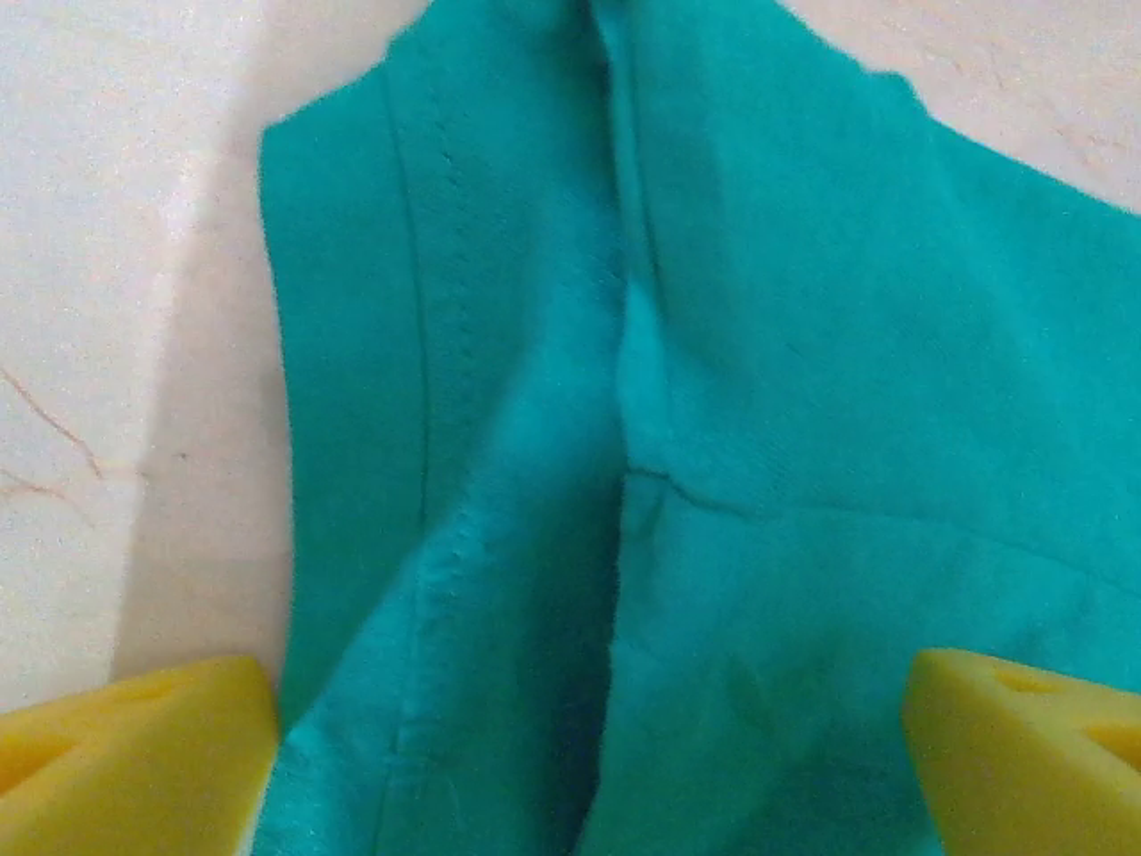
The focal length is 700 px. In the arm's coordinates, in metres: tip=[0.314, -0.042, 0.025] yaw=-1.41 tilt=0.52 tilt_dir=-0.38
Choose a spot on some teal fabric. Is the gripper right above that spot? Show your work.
Teal fabric: pixel (715, 393)
Going straight down, the gripper lands at: (575, 678)
Gap right in the picture ≈ 0.018 m
Gap up in the picture ≈ 0.040 m
Picture right, in the arm's axes = (cos(yaw), sin(yaw)) = (cos(-1.41), sin(-1.41)) = (0.160, -0.987)
Picture up, in the arm's axes = (-sin(yaw), cos(yaw)) = (0.987, 0.160)
Move = gap right * picture right + gap up * picture up = 0.018 * (0.160, -0.987) + 0.040 * (0.987, 0.160) = (0.042, -0.011) m
New position = tip + move = (0.314, -0.042) + (0.042, -0.011) = (0.356, -0.053) m
Distance to move = sqrt(0.042^2 + (-0.011)^2) = 0.043 m
Lined up (within 0.02 m)? 0.043 >= 0.02, so no
